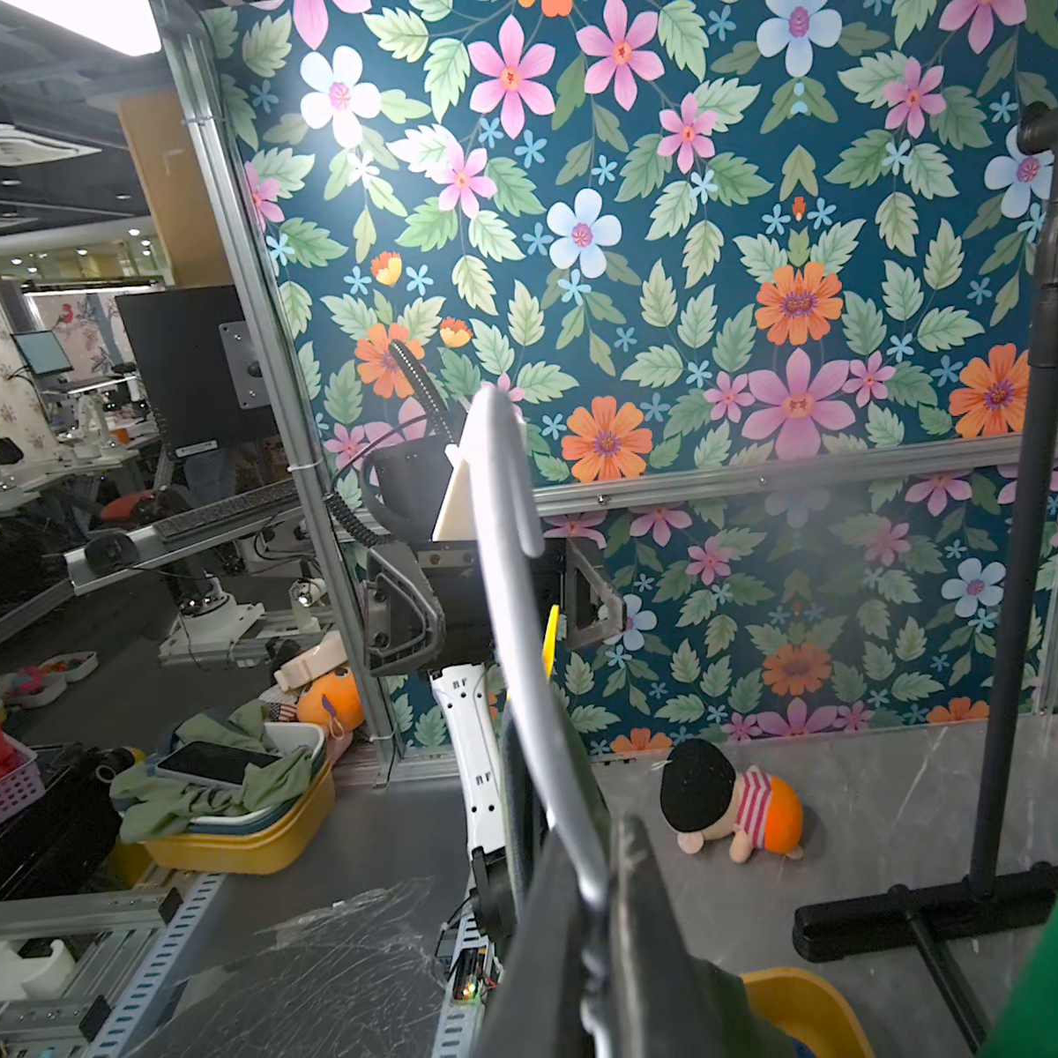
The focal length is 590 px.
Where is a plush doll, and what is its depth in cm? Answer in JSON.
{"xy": [714, 806], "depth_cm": 72.9}
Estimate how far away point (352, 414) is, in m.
0.782
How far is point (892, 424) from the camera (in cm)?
76.2
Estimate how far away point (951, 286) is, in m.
0.701
